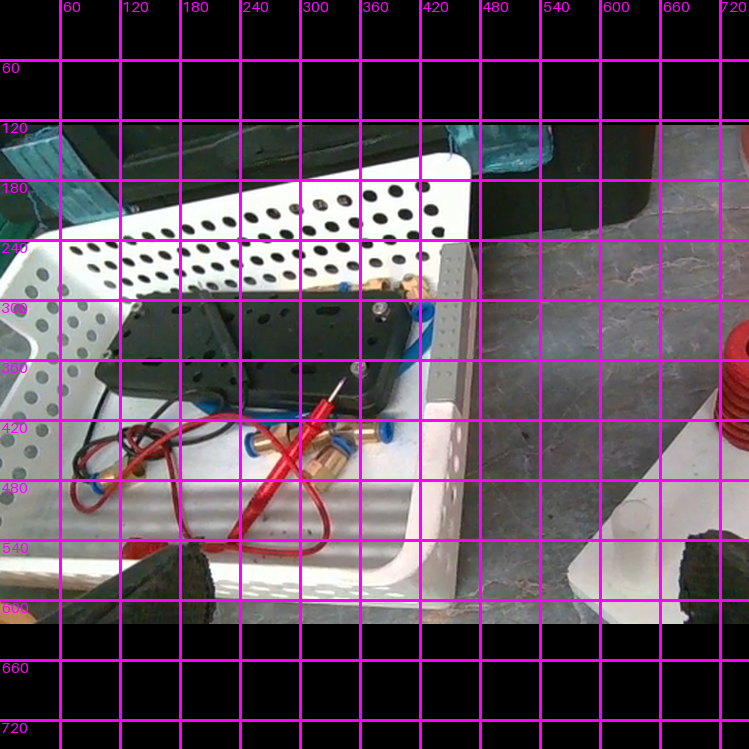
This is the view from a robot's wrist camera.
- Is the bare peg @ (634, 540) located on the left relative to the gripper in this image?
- No
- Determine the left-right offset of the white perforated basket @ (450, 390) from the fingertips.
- Right by 0.7 cm
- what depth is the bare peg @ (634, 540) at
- 17.4 cm
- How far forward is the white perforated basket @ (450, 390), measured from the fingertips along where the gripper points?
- 11.0 cm
